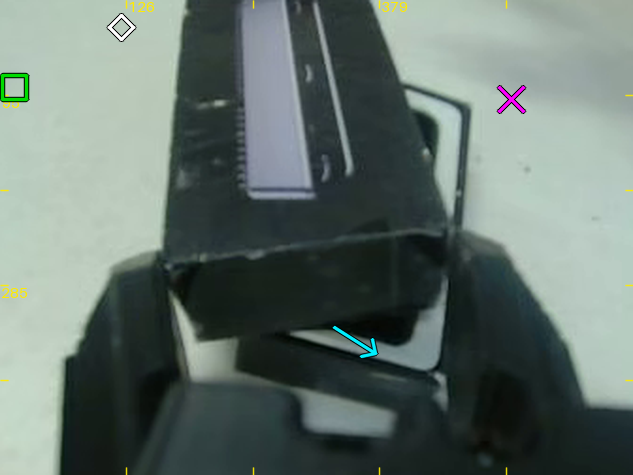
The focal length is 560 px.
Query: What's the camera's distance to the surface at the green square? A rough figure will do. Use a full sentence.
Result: The distance from the camera to the surface at the green square is 18 centimetres.
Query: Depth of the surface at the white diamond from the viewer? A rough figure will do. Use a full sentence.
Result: The scene depth at the surface at the white diamond is 21 centimetres.
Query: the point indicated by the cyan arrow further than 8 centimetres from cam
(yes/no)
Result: yes
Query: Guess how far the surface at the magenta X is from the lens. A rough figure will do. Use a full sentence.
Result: The distance between the camera and the surface at the magenta X comes out to 24 centimetres.
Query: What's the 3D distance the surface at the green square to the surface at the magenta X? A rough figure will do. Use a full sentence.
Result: The distance from the surface at the green square to the surface at the magenta X is 19 centimetres.
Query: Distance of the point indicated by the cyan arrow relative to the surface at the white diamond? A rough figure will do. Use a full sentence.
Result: As the crow flies, the surface at the white diamond to the point indicated by the cyan arrow is 15 centimetres.
